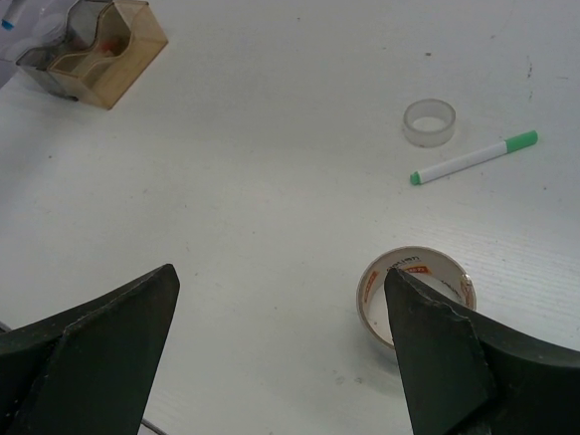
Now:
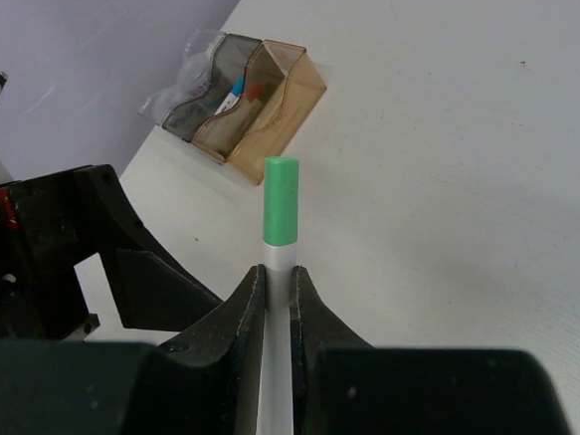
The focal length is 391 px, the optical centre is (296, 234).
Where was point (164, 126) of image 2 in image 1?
[18, 63]
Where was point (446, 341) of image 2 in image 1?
[248, 174]
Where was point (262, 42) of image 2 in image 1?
[112, 1]
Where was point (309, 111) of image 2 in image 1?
[154, 58]
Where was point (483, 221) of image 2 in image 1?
[272, 105]
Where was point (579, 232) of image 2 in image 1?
[325, 101]
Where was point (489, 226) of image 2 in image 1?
[276, 106]
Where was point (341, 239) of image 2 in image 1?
[176, 132]
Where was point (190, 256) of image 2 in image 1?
[43, 170]
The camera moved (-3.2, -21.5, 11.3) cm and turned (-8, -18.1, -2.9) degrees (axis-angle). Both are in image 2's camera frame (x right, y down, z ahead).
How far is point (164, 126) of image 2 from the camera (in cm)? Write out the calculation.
Same point in image 1: (18, 63)
Lens distortion: small
With the camera's turn undone = (18, 63) rotated by (8, 18.1, 2.9) degrees = (171, 15)
Shift in y = 15 − 126 = -111 px
Pixels from centre = 15 − 234 = -219 px
Depth = (focal length × move down − pixels from centre × move ahead) ÷ shift = (391 × (-21.5) − (-219) × 11.3) ÷ (-111) = (-8406.5 − (-2474.7)) ÷ (-111) = -5931.8 ÷ (-111) = 53.4 cm
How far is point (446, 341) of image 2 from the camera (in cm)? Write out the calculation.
Same point in image 1: (248, 174)
Lens distortion: small
With the camera's turn undone = (248, 174) rotated by (8, 18.1, 2.9) degrees = (378, 116)
Shift in y = 116 − 341 = -225 px
Pixels from centre = 116 − 234 = -118 px
Depth = (focal length × move down − pixels from centre × move ahead) ÷ shift = (391 × (-21.5) − (-118) × 11.3) ÷ (-225) = (-8406.5 − (-1333.4)) ÷ (-225) = -7073.1 ÷ (-225) = 31.4 cm
